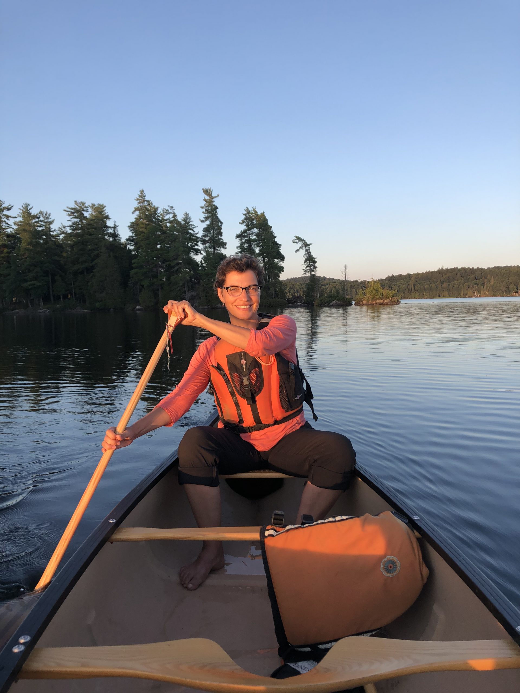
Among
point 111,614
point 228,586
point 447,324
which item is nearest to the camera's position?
point 111,614

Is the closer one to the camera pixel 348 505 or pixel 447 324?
pixel 348 505

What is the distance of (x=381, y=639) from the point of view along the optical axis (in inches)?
55.4

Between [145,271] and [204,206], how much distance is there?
10.3 metres

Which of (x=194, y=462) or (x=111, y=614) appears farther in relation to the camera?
(x=194, y=462)

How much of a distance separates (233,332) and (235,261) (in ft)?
1.85

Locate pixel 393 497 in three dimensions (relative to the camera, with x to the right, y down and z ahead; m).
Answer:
(0.66, 0.75, 2.23)

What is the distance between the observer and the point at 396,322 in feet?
88.6

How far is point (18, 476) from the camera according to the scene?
15.6ft

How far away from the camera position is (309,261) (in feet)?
192

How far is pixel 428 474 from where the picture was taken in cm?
451

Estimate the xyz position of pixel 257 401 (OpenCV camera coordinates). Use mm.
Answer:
(-15, 315, 2578)

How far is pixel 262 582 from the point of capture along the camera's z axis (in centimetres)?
235

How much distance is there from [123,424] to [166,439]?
13.1 ft

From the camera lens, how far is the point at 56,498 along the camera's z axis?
4250mm

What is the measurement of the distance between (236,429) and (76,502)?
92.6 inches

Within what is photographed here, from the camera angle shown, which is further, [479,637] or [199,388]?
[199,388]

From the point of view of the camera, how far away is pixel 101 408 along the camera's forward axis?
7.90 metres

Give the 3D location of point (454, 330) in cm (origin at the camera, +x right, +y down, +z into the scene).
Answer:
(871, -73, 2016)

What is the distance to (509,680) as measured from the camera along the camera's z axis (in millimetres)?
1310

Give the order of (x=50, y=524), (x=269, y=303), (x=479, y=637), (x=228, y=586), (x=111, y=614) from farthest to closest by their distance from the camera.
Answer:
(x=269, y=303) → (x=50, y=524) → (x=228, y=586) → (x=111, y=614) → (x=479, y=637)

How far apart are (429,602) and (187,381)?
1.66 m

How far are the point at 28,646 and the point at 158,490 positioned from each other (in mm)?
1340
